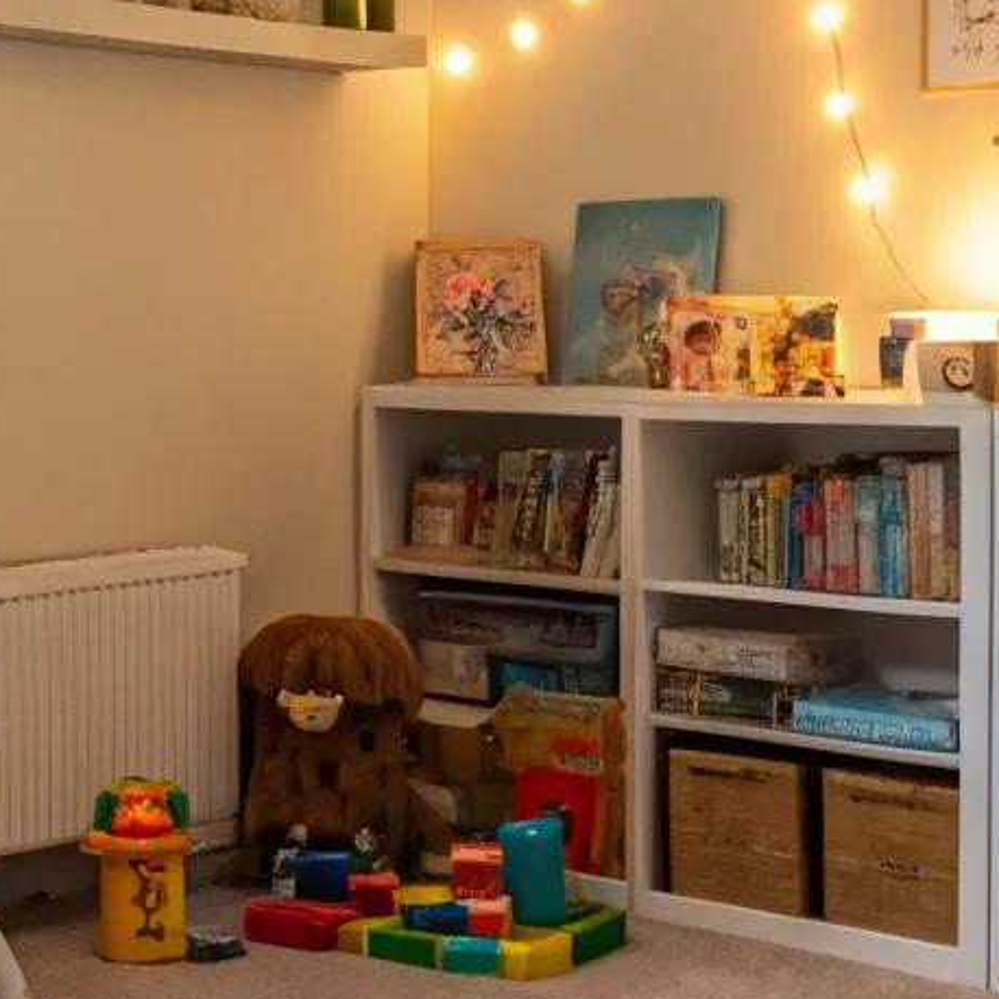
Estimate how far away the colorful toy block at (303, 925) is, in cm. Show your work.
Edge pixels: (243, 908), (351, 919)
Actual size ≈ 18.2 cm
Size in the image = √((351 - 243)² + (919 - 908)²) = 109 px
Focal length ≈ 2430 px
Depth = focal length · actual size / size in the image = 2430 · 18.2 / 109 = 405.7 cm
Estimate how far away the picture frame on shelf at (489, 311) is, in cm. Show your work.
Edge pixels: (480, 242), (480, 382)
Actual size ≈ 27.5 cm
Size in the image = 382 - 242 = 140 px
Depth = focal length · actual size / size in the image = 2430 · 27.5 / 140 = 477.3 cm
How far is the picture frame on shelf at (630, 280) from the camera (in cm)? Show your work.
Edge pixels: (640, 200), (640, 386)
Actual size ≈ 35.2 cm
Size in the image = 386 - 200 = 186 px
Depth = focal length · actual size / size in the image = 2430 · 35.2 / 186 = 459.9 cm
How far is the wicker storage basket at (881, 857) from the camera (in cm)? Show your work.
Edge pixels: (888, 771), (888, 937)
Actual size ≈ 26.9 cm
Size in the image = 937 - 771 = 166 px
Depth = focal length · actual size / size in the image = 2430 · 26.9 / 166 = 393.8 cm
